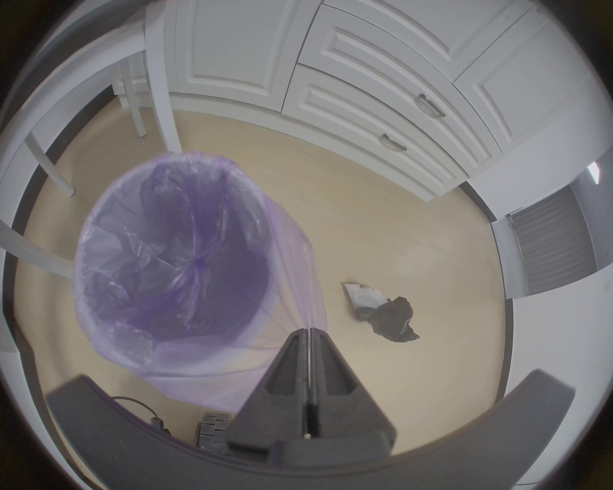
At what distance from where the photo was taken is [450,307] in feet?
1.901

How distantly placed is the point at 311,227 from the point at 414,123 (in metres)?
0.481

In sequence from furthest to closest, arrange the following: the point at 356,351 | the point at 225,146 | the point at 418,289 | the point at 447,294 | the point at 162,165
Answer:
1. the point at 447,294
2. the point at 418,289
3. the point at 225,146
4. the point at 356,351
5. the point at 162,165

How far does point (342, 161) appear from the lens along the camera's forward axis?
601 millimetres

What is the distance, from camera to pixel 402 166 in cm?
57.5

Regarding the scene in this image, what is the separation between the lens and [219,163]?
0.145m

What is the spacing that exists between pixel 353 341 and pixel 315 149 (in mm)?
652

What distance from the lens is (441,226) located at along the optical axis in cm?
73.4

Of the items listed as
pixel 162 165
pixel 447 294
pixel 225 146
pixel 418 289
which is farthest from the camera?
pixel 447 294

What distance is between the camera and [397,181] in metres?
0.658

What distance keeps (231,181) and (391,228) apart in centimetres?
57.5

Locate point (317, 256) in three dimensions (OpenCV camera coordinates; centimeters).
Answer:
(3.0, 3.0, 43.5)

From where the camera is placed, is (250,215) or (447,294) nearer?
(250,215)

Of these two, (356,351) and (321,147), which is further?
(321,147)

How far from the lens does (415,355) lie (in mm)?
444

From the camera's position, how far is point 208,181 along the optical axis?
0.154 m

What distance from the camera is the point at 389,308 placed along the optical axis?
31.1cm

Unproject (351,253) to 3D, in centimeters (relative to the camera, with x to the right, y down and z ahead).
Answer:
(13.5, 2.3, 47.6)

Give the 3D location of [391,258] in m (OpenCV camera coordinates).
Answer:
(0.291, 0.046, 0.524)

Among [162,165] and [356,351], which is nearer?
[162,165]

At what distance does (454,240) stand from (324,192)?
855mm

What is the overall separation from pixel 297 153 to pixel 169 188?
18.90 inches

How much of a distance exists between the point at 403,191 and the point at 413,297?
18.54 inches
